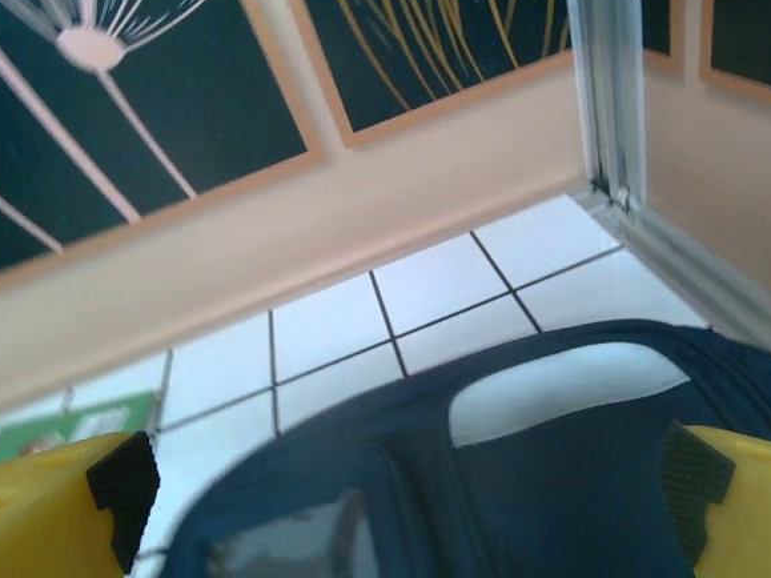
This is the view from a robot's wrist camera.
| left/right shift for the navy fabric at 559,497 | right by 8.3 cm |
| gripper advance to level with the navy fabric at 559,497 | 12.2 cm |
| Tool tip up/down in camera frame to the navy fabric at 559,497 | down |
